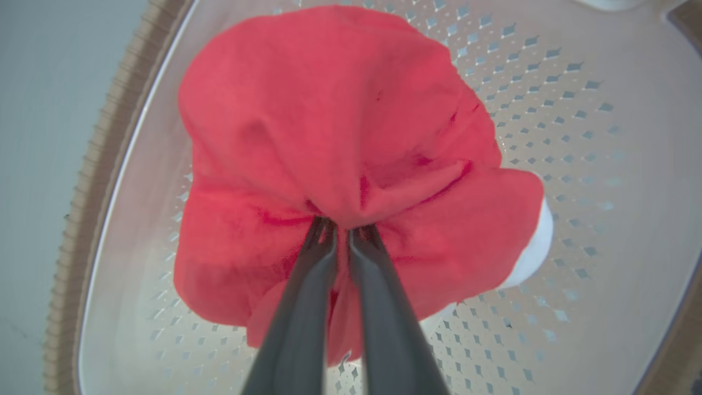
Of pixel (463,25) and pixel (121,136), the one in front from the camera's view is pixel (121,136).
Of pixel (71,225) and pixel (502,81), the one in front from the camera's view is pixel (71,225).
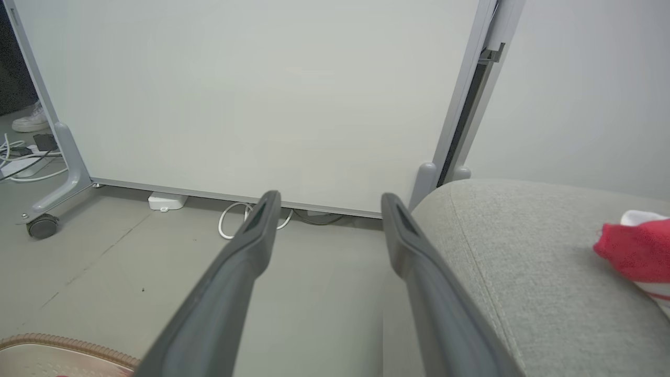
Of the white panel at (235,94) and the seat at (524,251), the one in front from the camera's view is the seat.
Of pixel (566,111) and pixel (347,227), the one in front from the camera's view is pixel (566,111).
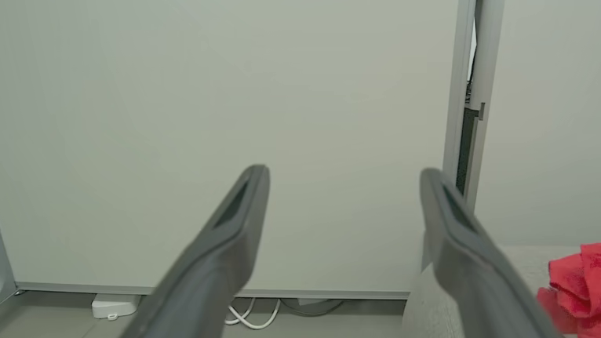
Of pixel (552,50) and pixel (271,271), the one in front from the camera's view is pixel (552,50).
